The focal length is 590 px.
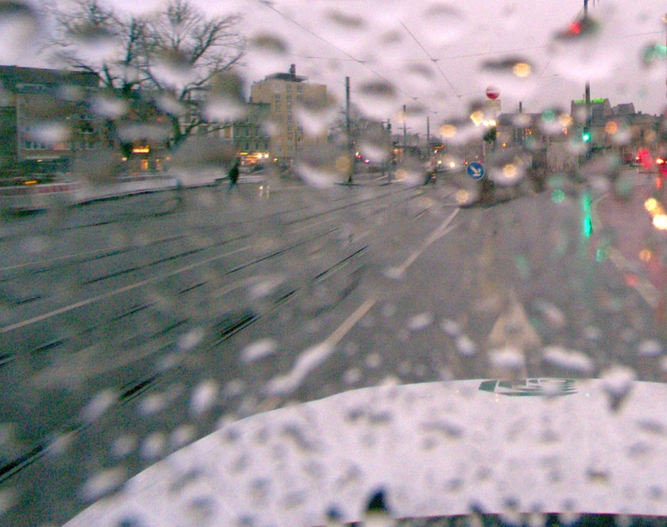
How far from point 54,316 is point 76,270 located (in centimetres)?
360

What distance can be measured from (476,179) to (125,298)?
1258cm

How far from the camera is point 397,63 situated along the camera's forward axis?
72.1 feet

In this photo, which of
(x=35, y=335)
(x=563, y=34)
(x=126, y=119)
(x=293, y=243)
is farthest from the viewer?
(x=126, y=119)

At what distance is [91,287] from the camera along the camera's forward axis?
925 cm

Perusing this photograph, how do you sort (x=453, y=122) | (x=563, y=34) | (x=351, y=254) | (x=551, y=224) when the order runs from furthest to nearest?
(x=453, y=122), (x=563, y=34), (x=551, y=224), (x=351, y=254)

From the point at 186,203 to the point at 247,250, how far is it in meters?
36.2

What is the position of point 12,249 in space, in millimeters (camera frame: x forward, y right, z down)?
(28811, -11990, -897)

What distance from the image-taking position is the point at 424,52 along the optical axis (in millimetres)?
21837

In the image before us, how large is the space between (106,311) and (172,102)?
66.9 metres

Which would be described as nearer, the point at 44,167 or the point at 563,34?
the point at 563,34

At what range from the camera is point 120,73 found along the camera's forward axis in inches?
2481

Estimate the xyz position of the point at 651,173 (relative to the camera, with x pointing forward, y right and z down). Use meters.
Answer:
(39.56, 23.58, -6.12)

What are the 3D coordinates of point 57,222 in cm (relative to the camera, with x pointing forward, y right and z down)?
(2953, -1083, -201)

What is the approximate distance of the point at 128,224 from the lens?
817 inches

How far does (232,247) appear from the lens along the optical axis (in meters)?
12.5

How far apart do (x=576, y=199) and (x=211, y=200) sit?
116ft

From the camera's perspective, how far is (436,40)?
70.9 ft

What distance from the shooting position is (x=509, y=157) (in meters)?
17.9

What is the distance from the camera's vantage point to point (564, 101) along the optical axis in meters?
20.8

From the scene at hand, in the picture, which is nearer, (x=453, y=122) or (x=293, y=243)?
(x=293, y=243)

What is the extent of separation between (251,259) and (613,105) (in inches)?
1517
